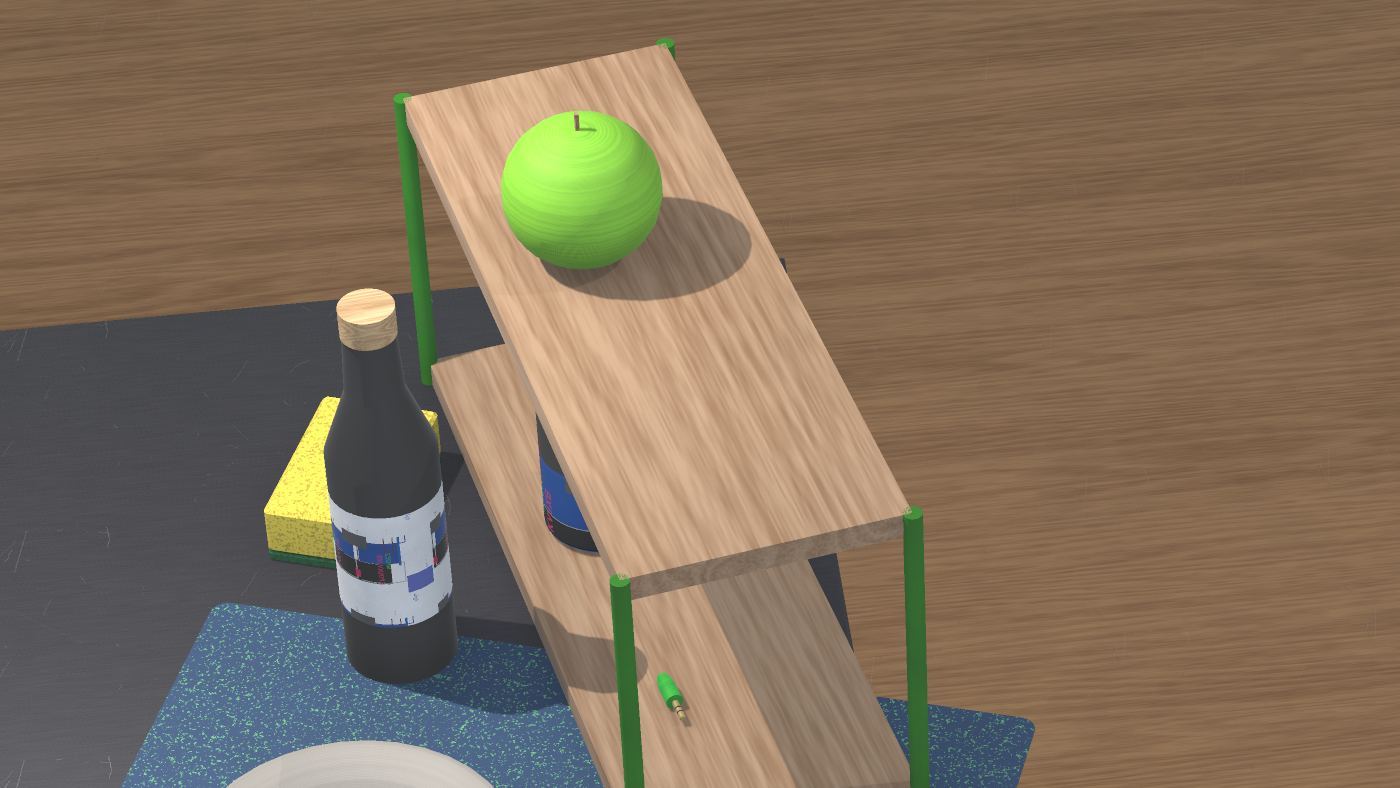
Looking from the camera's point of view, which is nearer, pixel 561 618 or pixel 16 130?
pixel 561 618

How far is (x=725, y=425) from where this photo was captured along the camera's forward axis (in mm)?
2651

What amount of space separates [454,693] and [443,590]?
57 mm

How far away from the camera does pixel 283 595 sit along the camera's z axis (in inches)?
112.93

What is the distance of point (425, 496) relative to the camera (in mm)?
2739

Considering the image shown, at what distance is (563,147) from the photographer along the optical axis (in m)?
2.71

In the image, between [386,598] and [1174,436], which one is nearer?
[386,598]

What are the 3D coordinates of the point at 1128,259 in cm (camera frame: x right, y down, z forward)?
(37.2, -11.7, 457.9)

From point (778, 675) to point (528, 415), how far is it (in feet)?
0.87

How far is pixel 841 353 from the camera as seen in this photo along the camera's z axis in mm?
4494

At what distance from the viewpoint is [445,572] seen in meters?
2.78

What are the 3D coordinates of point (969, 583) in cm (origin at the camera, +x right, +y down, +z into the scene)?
(21.7, 15.3, 425.3)

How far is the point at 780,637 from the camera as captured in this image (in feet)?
9.19

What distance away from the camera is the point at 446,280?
4600mm

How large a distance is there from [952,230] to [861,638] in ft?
1.79

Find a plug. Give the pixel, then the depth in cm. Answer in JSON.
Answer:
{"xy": [670, 694], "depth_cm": 275.5}

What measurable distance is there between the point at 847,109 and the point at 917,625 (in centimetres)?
217.4

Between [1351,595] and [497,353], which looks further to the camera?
[1351,595]
